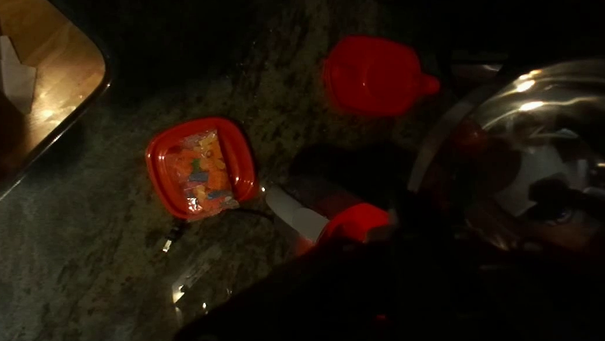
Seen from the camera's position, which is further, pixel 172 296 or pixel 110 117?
pixel 172 296

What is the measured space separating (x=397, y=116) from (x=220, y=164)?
34.8 centimetres

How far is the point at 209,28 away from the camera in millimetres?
669

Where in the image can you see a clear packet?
(204,172)

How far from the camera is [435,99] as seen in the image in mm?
831

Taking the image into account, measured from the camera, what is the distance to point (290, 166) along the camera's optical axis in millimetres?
763

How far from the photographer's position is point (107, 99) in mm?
645

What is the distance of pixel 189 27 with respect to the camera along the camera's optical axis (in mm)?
659

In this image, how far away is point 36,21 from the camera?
1368 mm

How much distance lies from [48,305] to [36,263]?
7.1cm

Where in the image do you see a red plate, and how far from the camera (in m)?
(243, 164), 0.718 m

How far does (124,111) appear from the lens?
0.656 m

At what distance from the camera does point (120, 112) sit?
0.655 m

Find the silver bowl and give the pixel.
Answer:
[555, 164]

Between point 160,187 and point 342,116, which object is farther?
point 342,116

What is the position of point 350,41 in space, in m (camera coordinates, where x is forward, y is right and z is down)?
(0.737, 0.083, -0.222)

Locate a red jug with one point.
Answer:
[357,221]

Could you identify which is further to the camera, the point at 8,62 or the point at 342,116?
the point at 8,62

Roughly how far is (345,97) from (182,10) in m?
0.294

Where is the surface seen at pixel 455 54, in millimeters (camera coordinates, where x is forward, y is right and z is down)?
(783, 286, -217)

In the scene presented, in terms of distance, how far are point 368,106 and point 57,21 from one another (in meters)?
1.127

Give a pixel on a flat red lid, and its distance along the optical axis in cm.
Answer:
[373,77], 75.6 cm
